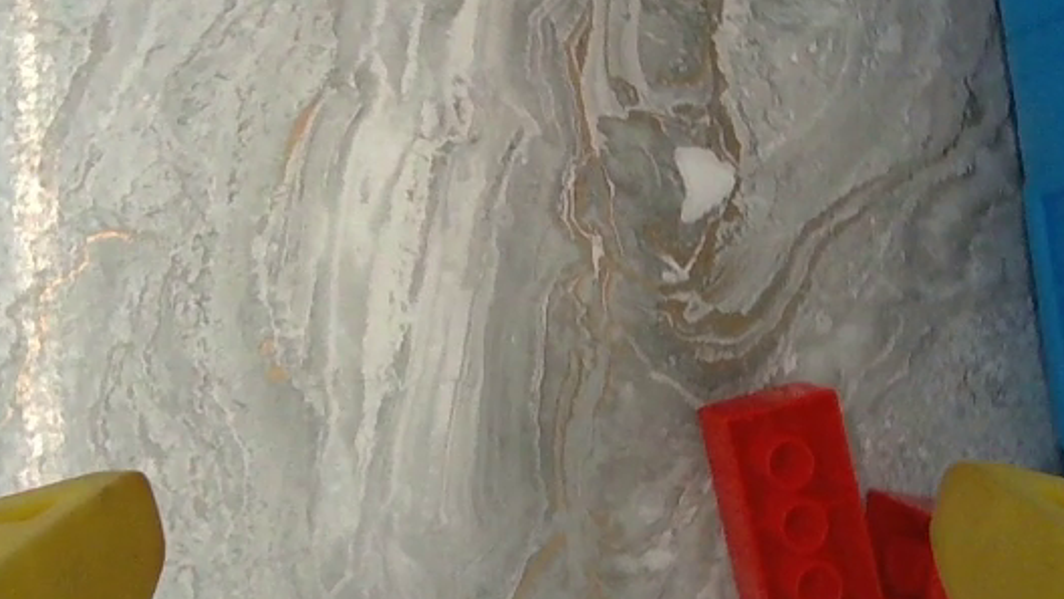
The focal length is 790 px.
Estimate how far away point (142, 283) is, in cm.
20.1
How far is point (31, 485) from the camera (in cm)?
19.3
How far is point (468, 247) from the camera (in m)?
0.214
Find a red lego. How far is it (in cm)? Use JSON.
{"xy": [786, 489], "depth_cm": 19.9}
